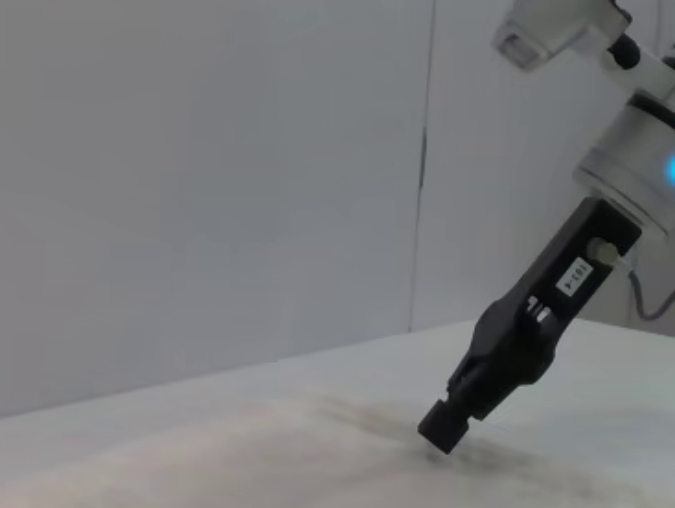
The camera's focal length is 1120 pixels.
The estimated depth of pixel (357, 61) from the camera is 31.0 inches.
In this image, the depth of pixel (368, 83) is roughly 31.5 inches.
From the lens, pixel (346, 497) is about 20.4 inches away.
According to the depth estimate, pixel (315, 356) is 31.6 inches from the camera.
